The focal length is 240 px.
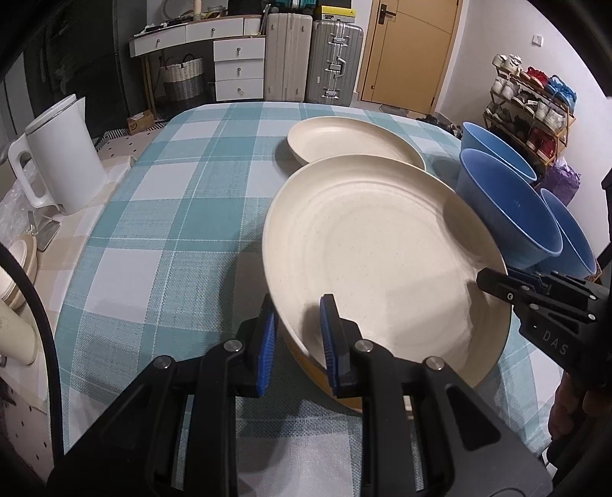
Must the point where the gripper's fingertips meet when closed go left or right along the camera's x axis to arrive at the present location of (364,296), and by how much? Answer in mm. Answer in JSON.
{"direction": "right", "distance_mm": 44}

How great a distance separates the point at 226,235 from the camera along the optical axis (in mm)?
235

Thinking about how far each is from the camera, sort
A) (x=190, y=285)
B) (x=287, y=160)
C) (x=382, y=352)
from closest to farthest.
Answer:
(x=382, y=352) → (x=190, y=285) → (x=287, y=160)

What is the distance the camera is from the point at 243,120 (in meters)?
0.43

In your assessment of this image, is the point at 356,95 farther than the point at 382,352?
Yes

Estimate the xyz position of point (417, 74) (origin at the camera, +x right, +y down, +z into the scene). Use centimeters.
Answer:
(137.2, -190.8, 196.3)

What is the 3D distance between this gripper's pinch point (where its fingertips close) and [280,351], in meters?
0.07

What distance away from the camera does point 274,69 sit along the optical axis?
1.48 metres

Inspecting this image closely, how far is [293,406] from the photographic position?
13.7 cm

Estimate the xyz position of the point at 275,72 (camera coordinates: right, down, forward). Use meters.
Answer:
(-0.190, -1.312, 1.500)

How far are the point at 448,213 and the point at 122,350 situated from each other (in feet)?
1.08

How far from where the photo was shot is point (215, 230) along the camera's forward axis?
23.8 cm

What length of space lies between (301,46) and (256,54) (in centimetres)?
35.0

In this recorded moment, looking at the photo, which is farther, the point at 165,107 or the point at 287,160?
the point at 165,107

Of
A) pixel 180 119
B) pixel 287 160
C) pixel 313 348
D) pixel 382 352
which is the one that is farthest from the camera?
pixel 180 119

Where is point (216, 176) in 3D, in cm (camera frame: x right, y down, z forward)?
(-11.4, -8.4, 30.0)

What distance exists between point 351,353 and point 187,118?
55.2cm

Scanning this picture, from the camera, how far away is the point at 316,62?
1.47 meters

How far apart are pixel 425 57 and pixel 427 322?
9.830 ft

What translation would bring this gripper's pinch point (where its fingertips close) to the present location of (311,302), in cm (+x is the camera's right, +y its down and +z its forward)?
(0.8, 0.4, 0.6)

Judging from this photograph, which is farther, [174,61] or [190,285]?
[174,61]

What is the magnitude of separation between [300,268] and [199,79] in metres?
2.13

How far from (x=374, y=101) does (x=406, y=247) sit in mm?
2800

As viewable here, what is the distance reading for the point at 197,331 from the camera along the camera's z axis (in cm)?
16.8

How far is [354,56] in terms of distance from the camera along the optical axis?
1.42 meters

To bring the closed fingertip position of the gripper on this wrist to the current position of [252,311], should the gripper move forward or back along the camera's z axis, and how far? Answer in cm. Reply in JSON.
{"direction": "forward", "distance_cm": 5.5}

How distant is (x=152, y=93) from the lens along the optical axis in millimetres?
1426
